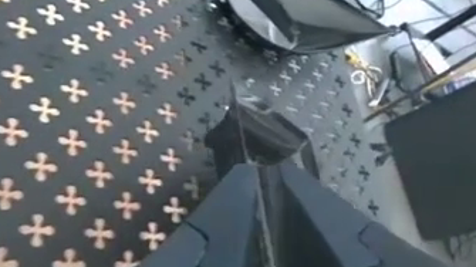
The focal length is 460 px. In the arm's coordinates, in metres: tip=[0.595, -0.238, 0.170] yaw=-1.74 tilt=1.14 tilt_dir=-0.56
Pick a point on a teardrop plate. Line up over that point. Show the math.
Teardrop plate: pixel (289, 17)
Going straight down, the gripper lands at: (179, 227)
Offset right in the image ~ 0.036 m
Offset up in the image ~ 0.094 m
Image right, in the arm's axes = (cos(yaw), sin(yaw)) = (cos(-1.74), sin(-1.74)) = (-0.168, -0.986)
Image up, in the arm's axes = (-sin(yaw), cos(yaw)) = (0.986, -0.168)
Move = offset right * image right + offset up * image up = 0.036 * (-0.168, -0.986) + 0.094 * (0.986, -0.168) = (0.087, -0.051) m
Goal = tip + move = (0.595, -0.238) + (0.087, -0.051) = (0.682, -0.289) m
Length of the move = sqrt(0.087**2 + (-0.051)**2) = 0.101 m
Already lined up (within 0.02 m)? 0.101 >= 0.02, so no
